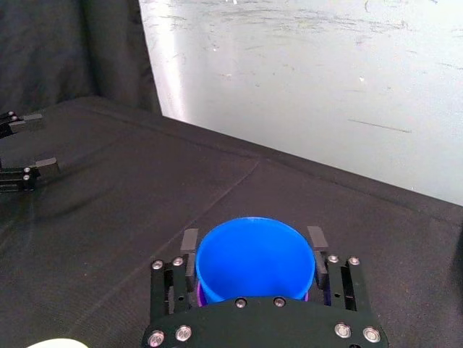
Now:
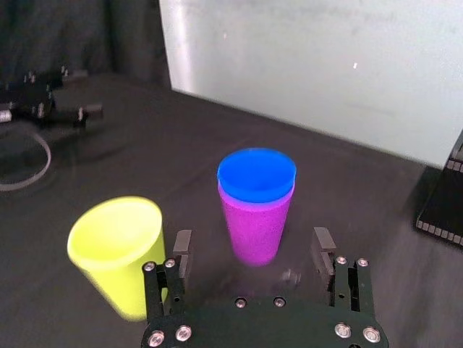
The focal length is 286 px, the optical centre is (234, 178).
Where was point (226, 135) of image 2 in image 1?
[217, 174]
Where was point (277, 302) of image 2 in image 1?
on the gripper
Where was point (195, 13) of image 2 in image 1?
[182, 26]
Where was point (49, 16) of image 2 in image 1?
[17, 40]
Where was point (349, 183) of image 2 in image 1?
[371, 243]
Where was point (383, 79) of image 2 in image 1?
[395, 93]
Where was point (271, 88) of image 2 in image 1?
[268, 105]
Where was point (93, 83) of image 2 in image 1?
[71, 111]
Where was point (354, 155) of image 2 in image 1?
[373, 198]
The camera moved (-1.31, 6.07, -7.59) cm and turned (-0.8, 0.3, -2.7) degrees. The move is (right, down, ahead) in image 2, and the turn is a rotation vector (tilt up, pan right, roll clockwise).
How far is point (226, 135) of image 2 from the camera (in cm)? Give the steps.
Same point in image 1: (217, 174)
Lens distortion: small
Without the rotation = (217, 174) rotated by (0.8, -0.3, 2.7) degrees = (216, 169)
Shift in y = 169 - 135 = 34 px
Pixels from centre = 169 - 178 = -9 px
Depth = (focal length * move down - pixels from centre * move ahead) / shift = (286 * 6.07 - (-9) * (-7.59)) / 34 = (1736.02 - 68.31) / 34 = 1667.71 / 34 = 49.1 cm
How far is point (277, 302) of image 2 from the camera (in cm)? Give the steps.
Same point in image 1: it moves with the camera, so can't triangulate
Depth by eye ~ 12.4 cm
